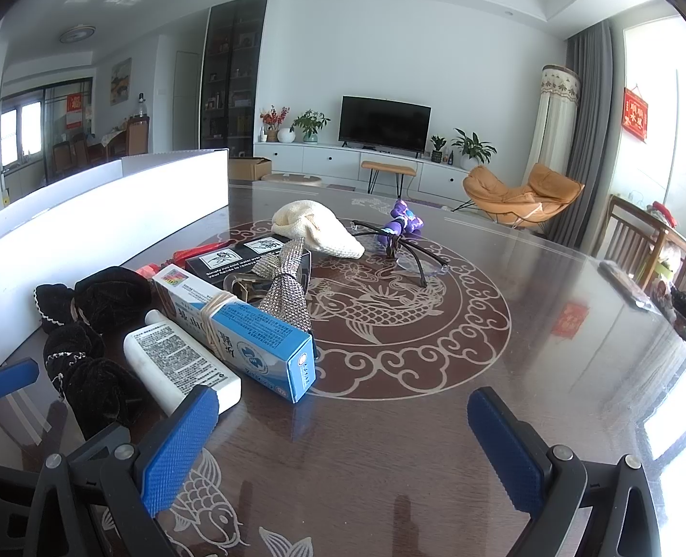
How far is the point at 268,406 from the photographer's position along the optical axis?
0.520 feet

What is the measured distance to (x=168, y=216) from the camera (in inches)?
13.62

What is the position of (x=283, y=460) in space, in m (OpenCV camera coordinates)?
(-0.031, 0.093, 0.130)

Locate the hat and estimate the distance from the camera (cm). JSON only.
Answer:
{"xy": [316, 229], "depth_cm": 25.8}

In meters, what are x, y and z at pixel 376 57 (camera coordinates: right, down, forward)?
(0.341, -2.297, 2.410)

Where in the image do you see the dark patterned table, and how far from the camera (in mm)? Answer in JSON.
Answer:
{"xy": [432, 453], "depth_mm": 139}

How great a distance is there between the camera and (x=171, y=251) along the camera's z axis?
0.317 meters

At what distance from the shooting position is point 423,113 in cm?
253.8

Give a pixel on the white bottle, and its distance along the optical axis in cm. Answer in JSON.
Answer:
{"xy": [177, 362], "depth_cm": 13.8}

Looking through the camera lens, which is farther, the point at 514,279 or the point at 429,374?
the point at 514,279

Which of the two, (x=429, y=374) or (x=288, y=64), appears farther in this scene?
(x=288, y=64)

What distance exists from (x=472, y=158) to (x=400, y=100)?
919 millimetres

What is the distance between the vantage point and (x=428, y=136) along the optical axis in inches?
104.84

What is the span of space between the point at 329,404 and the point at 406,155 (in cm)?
304.3

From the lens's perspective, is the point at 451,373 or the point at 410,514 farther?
the point at 451,373

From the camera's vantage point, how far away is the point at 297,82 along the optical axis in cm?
273.1

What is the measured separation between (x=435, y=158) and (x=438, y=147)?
113 mm

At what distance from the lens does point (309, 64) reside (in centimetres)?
260.2

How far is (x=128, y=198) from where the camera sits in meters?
0.263

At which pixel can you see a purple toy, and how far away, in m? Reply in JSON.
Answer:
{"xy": [401, 222], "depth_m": 0.405}

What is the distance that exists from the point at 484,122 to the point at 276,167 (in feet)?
7.333
